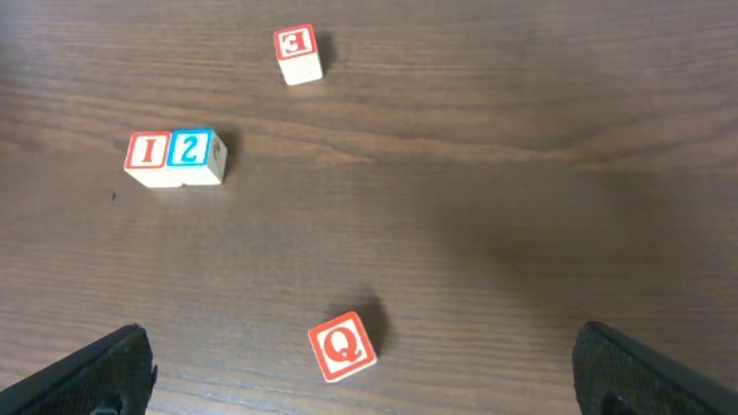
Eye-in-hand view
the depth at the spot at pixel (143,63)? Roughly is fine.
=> approximately 36 cm
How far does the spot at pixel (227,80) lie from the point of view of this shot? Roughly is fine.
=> approximately 35 cm
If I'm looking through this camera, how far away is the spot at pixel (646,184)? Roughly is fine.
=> approximately 30 cm
